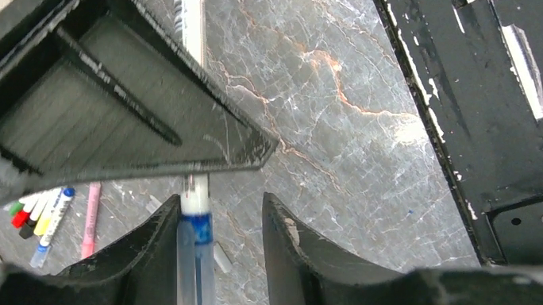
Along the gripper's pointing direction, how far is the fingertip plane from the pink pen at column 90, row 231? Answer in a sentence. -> Only counting the approach direction, the pink pen at column 90, row 231 is forward of the fingertip plane by 10.6 cm.
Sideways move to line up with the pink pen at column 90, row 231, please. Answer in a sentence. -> The left-right offset of the pink pen at column 90, row 231 with respect to the end effector is 15.7 cm to the left.
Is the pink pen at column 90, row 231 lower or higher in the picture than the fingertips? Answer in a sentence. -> The pink pen at column 90, row 231 is lower in the picture.
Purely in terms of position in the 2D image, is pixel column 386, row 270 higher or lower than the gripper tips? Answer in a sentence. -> In the 2D image, pixel column 386, row 270 appears lower than the gripper tips.
